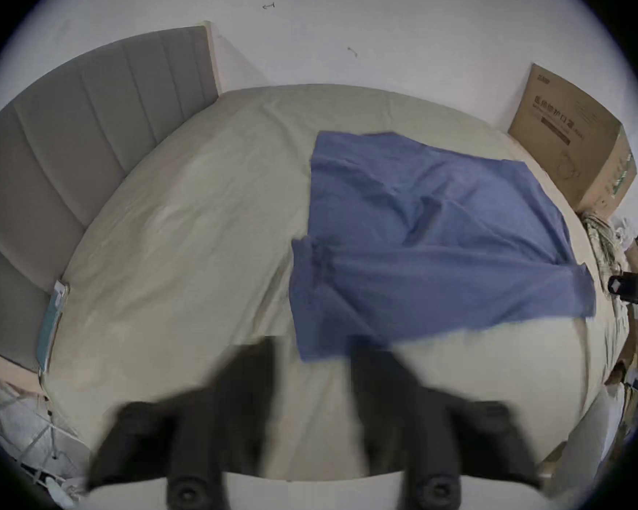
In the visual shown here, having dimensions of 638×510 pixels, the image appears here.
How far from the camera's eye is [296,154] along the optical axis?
325 mm

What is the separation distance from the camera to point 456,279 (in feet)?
0.612

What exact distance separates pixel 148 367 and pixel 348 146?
1.403 ft

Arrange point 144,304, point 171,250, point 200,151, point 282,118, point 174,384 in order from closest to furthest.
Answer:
point 174,384, point 144,304, point 171,250, point 200,151, point 282,118

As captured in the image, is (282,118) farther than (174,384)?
Yes

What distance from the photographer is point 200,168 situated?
0.309 meters

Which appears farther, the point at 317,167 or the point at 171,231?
the point at 317,167

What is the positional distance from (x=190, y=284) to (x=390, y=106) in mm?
723

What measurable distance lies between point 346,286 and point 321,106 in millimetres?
531

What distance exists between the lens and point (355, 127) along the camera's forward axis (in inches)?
15.84

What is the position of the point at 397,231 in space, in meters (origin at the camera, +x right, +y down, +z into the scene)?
(0.092, -0.027, 0.229)

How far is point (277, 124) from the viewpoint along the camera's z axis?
1.321ft

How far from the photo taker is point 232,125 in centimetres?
41.7

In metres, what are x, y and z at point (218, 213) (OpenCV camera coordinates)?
(-0.132, -0.055, 0.247)

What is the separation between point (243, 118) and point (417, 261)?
0.525 metres

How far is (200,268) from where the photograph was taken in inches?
8.00

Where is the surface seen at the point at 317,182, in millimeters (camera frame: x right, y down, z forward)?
(-2, -101, 278)

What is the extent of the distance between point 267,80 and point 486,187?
915mm

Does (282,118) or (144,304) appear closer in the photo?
(144,304)

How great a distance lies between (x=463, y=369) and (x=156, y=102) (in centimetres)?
82.2

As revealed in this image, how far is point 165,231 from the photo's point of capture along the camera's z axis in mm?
231

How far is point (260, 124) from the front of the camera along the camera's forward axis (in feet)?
1.340

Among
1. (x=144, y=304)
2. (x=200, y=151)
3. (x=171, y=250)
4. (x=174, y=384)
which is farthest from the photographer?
(x=200, y=151)
